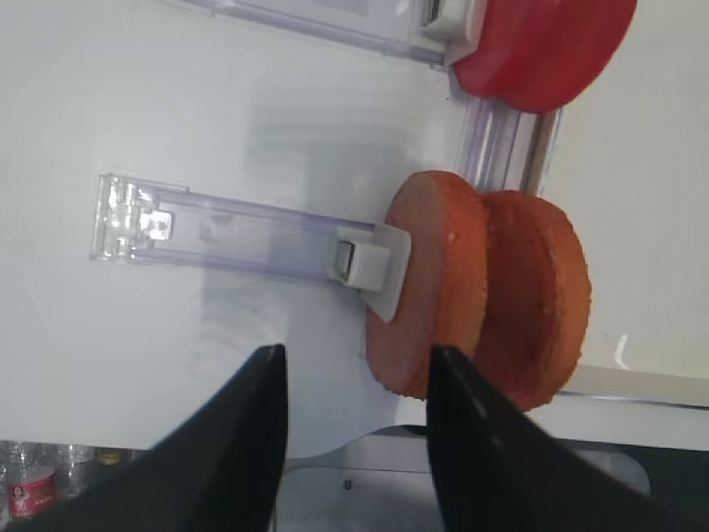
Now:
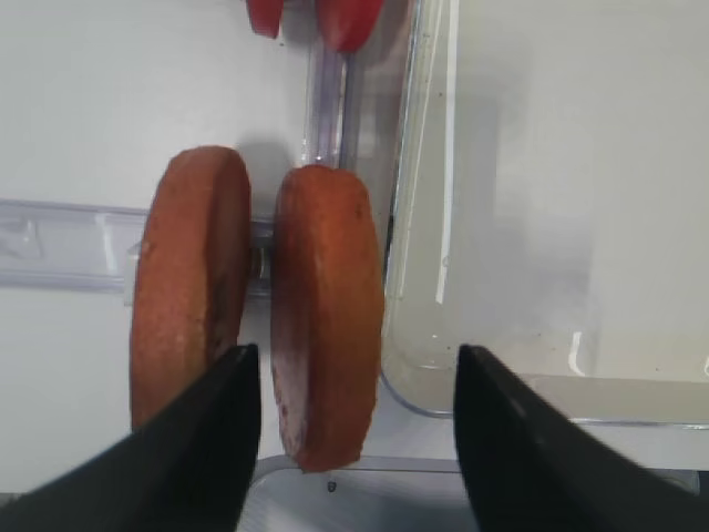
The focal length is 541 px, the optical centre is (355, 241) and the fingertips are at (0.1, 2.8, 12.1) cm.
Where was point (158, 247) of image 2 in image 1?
[460, 237]
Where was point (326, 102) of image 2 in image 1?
[474, 145]
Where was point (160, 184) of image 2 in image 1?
[441, 193]
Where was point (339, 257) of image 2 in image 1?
[564, 253]
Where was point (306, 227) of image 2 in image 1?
[529, 232]
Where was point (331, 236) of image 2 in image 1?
[556, 239]
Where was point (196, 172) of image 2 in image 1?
[462, 187]
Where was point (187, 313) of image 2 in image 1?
[481, 283]
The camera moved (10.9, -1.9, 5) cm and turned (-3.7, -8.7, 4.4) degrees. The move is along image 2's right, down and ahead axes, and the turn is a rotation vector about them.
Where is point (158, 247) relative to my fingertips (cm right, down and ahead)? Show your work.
Same point in image 1: (460, 237)
Lens distortion: small
Without the rotation = (460, 237) rotated by (3.7, 8.7, -4.4) degrees = (547, 189)
Parallax in x = 547 − 158 = 389 px
Pixels from centre = 547 − 355 = 192 px
Depth = (focal length × move right − pixels from centre × move ahead) ÷ parallax = (541 × 10.9 − 192 × 5) ÷ 389 = (5896.9 − 960) ÷ 389 = 4936.9 ÷ 389 = 12.7 cm
Right of the camera = (x − centre x) × depth ÷ focal length = (158 − 355) × 12.7 ÷ 541 = -4.6 cm
Down from the camera = (y − centre y) × depth ÷ focal length = (247 − 241) × 12.7 ÷ 541 = 0.1 cm
From the fingertips = (right, down, depth) − fingertips = (-4.6, 0.1, 12.7) − (0.1, 2.8, 12.1) = (-4.7, -2.7, 0.6) cm
Between the fingers? no
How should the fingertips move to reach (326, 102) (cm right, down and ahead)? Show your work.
Same point in image 1: (474, 145)
Lens distortion: small
Without the rotation = (474, 145) rotated by (3.7, 8.7, -4.4) degrees = (556, 90)
Parallax in x = 556 − 326 = 230 px
Pixels from centre = 556 − 355 = 201 px
Depth = (focal length × move right − pixels from centre × move ahead) ÷ parallax = (541 × 10.9 − 201 × 5) ÷ 230 = (5896.9 − 1005) ÷ 230 = 4891.9 ÷ 230 = 21.3 cm
Right of the camera = (x − centre x) × depth ÷ focal length = (326 − 355) × 21.3 ÷ 541 = -1.1 cm
Down from the camera = (y − centre y) × depth ÷ focal length = (102 − 241) × 21.3 ÷ 541 = -5.5 cm
From the fingertips = (right, down, depth) − fingertips = (-1.1, -5.5, 21.3) − (0.1, 2.8, 12.1) = (-1.2, -8.3, 9.2) cm
Between the fingers? no
